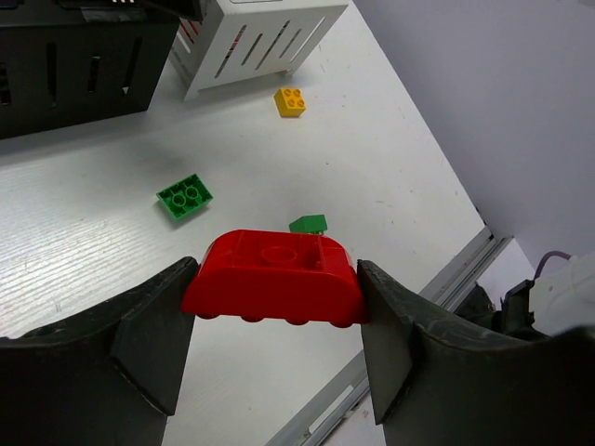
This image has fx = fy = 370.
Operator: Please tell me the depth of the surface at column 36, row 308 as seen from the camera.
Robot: 286 millimeters
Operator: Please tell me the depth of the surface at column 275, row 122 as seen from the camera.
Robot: 484 millimeters
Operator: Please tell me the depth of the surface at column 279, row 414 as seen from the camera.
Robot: 362 millimeters
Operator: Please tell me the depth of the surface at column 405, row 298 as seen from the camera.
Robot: 99 millimeters
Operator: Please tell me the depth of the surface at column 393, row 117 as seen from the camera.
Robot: 635 millimeters
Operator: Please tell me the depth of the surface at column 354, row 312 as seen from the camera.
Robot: 118 millimeters
